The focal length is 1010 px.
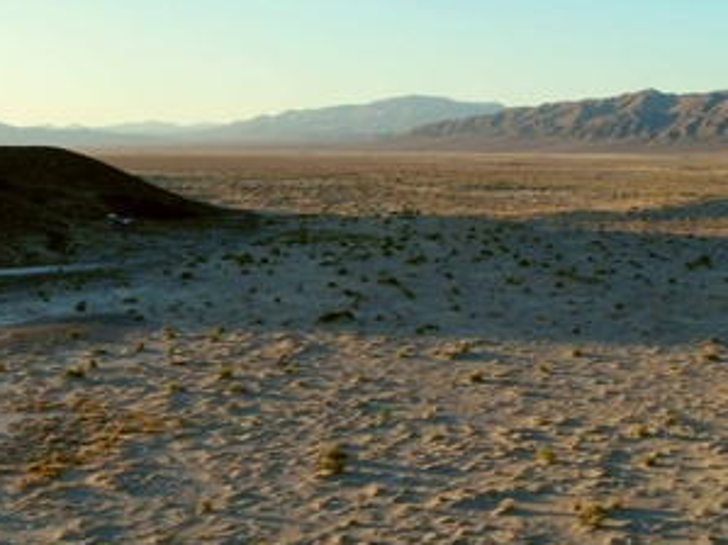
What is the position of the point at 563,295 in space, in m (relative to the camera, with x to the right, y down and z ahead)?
(6.22, 0.73, 31.36)

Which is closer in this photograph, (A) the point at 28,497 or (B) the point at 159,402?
(A) the point at 28,497

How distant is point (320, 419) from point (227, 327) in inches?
361

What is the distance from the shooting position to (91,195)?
5630 centimetres

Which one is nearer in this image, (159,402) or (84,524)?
(84,524)

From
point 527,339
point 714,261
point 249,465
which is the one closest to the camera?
point 249,465

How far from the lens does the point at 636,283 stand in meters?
33.8

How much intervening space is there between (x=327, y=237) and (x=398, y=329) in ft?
74.9

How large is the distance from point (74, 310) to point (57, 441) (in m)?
12.9

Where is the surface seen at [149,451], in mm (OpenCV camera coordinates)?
(-3516, 2941, 16572)

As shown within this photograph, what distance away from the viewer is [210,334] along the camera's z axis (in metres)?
25.9

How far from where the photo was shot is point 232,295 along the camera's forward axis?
31.9 meters

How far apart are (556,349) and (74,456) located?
12161mm

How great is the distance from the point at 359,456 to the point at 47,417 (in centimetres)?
616

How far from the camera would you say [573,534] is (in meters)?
12.8

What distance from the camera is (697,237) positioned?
157 feet

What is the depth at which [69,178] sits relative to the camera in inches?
2354

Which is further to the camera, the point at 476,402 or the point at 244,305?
the point at 244,305

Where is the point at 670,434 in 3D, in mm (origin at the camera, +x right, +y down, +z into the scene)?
(5218, 2756, 17053)

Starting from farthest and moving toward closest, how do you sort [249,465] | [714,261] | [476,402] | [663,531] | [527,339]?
[714,261] > [527,339] > [476,402] > [249,465] > [663,531]

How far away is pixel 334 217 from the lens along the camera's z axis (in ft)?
202

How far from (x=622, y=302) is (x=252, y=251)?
61.2 feet

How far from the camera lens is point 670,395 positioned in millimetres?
19660
